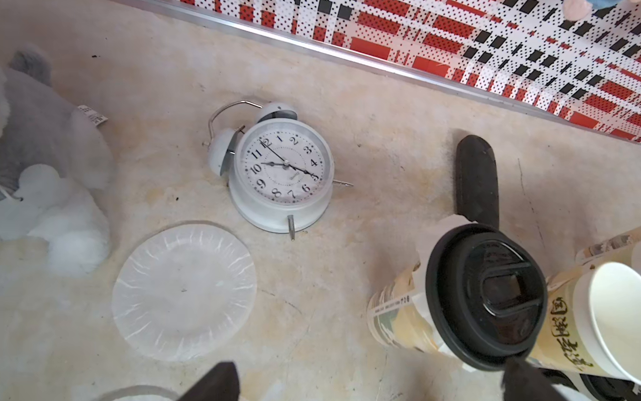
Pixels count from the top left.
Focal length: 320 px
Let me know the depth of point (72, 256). 29.9 centimetres
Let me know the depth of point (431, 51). 52.1 centimetres
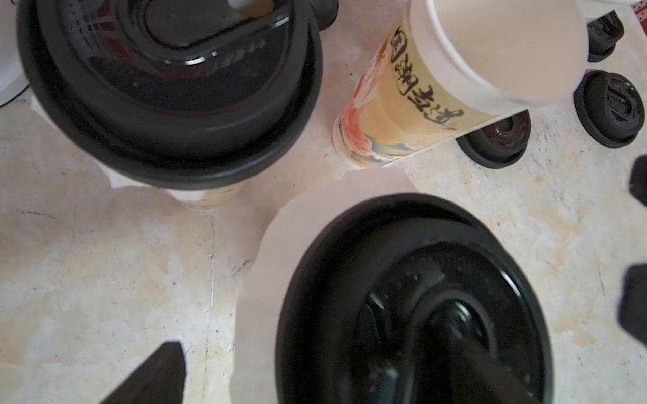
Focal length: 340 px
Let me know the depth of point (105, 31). 8.3 centimetres
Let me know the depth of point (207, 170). 9.7 centimetres
